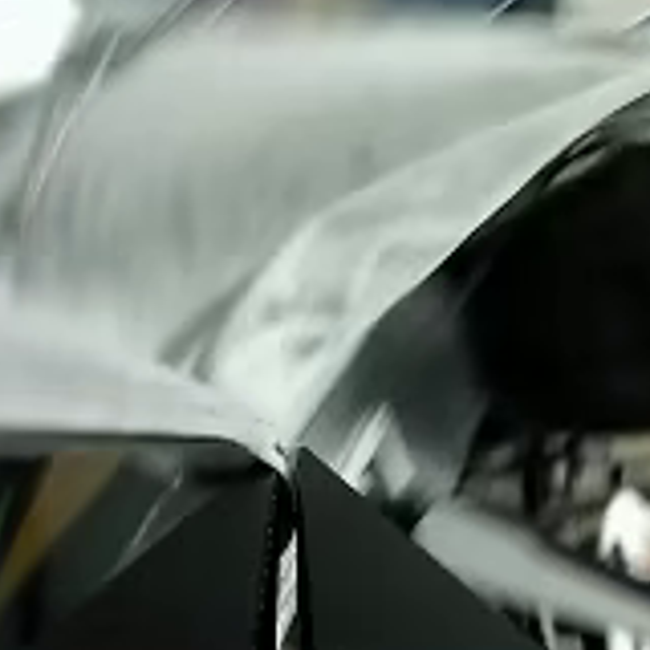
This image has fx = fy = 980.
Compute the depth of the point at x=363, y=424 in camera coordinates.
Options: 26.4 inches | 39.6 inches | 59.4 inches | 89.2 inches
39.6 inches
Compute the depth of the point at x=71, y=546 in camera coordinates.
Options: 51.0 inches | 24.7 inches | 105.3 inches | 217.3 inches
24.7 inches
Compute the depth of the point at x=428, y=290 in camera coordinates.
Options: 30.7 inches | 50.3 inches
50.3 inches
Compute the depth of the point at x=42, y=79 in camera coordinates.
Options: 26.1 inches | 13.5 inches
26.1 inches
Compute the depth of the point at x=91, y=534 in camera coordinates.
Options: 47.0 inches | 13.8 inches | 25.5 inches | 7.5 inches
25.5 inches
